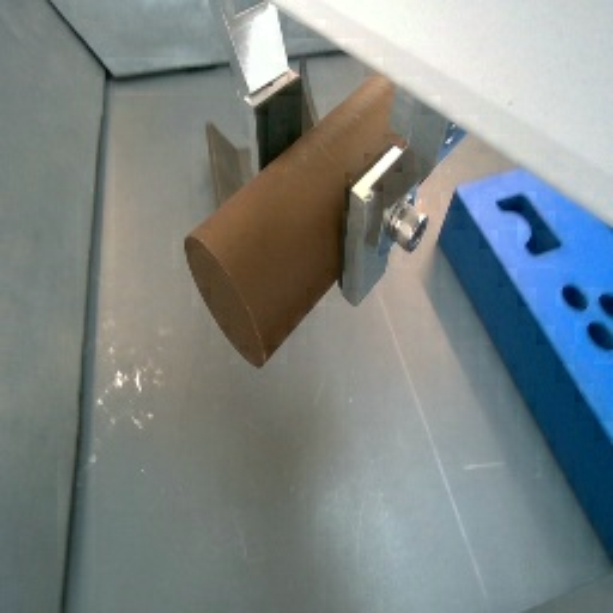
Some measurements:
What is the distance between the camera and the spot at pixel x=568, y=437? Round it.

26 centimetres or so.

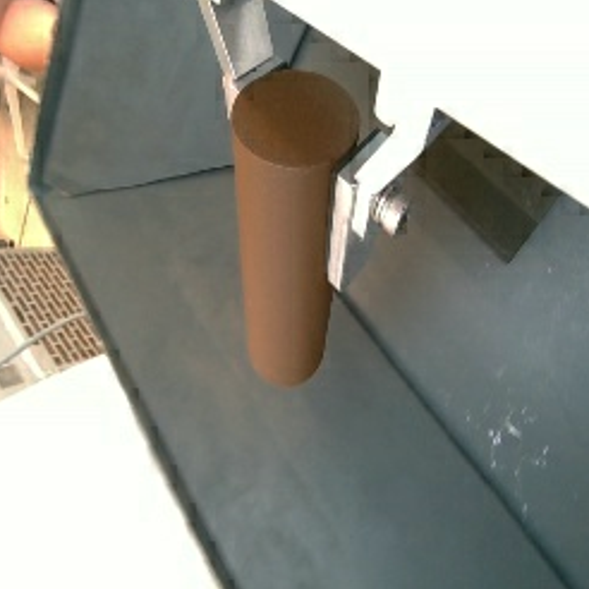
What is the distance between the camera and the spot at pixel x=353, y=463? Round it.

33 centimetres or so.

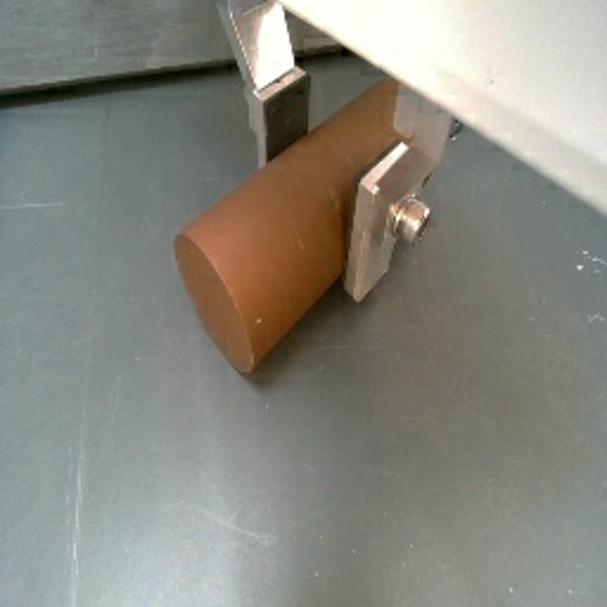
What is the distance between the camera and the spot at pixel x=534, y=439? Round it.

12 centimetres or so.

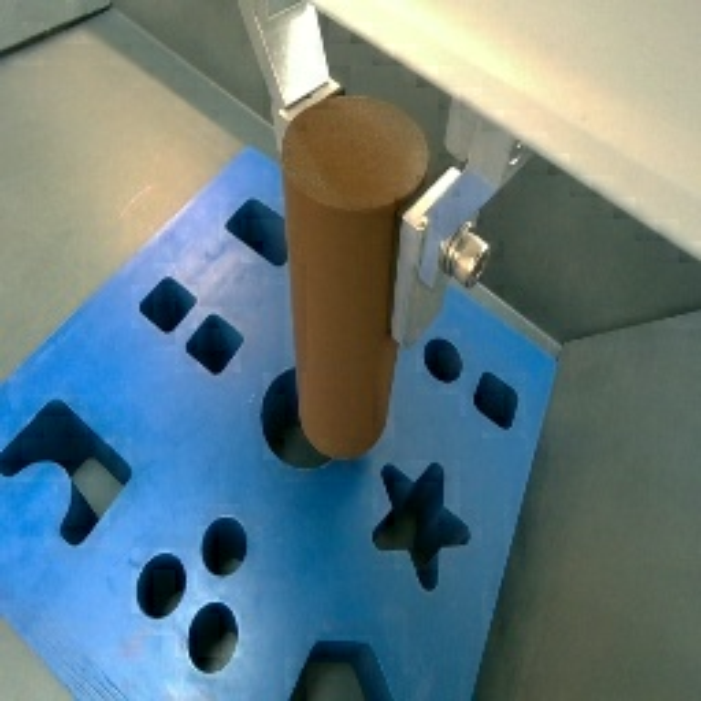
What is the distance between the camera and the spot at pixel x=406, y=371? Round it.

23 centimetres or so.

